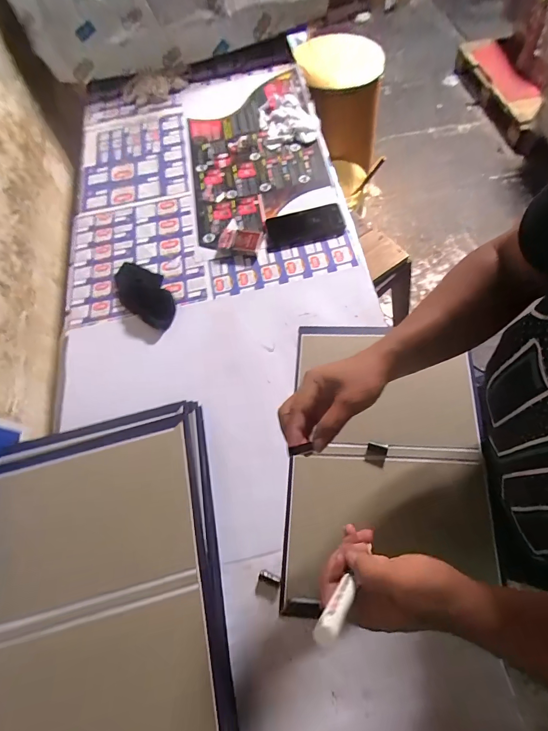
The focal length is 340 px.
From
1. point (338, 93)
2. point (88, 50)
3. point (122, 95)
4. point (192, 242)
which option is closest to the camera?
point (192, 242)

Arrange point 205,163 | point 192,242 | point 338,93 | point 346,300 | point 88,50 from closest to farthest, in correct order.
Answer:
1. point 346,300
2. point 192,242
3. point 205,163
4. point 88,50
5. point 338,93

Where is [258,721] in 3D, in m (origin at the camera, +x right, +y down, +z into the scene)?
(-0.015, 0.431, 0.418)

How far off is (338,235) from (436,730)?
29.77 inches

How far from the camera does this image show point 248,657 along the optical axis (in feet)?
1.47

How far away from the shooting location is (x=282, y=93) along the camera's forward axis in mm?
873

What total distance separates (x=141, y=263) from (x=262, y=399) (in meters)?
0.40

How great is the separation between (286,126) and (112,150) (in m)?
0.45

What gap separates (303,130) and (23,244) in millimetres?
672

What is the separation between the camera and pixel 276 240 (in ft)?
2.32

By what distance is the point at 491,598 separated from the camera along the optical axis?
262 millimetres

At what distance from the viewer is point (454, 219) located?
160.4 centimetres

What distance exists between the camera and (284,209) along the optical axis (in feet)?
2.41

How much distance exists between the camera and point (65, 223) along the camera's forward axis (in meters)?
0.95

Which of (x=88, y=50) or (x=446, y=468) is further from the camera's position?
(x=88, y=50)

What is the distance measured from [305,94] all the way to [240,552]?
1.06 meters

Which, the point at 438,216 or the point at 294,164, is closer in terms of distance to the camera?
the point at 294,164

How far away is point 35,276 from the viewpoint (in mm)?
793

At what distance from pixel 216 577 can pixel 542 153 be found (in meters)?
2.19

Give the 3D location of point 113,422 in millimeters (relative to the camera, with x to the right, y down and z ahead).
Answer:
(-240, 89, 561)

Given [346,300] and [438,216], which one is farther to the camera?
[438,216]

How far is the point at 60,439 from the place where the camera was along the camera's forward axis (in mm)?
564

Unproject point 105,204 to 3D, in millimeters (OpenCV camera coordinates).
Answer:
(-376, -368, 834)
